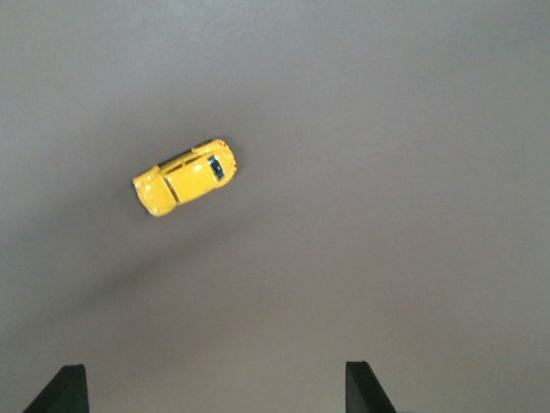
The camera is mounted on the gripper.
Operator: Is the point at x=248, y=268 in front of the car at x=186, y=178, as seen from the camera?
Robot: No
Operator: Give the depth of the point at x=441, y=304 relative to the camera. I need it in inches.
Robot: Roughly 22.8 in
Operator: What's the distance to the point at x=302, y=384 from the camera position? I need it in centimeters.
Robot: Roughly 58.0 cm
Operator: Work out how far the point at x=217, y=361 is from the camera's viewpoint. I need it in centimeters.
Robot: Roughly 54.5 cm
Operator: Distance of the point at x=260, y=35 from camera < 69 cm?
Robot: Yes
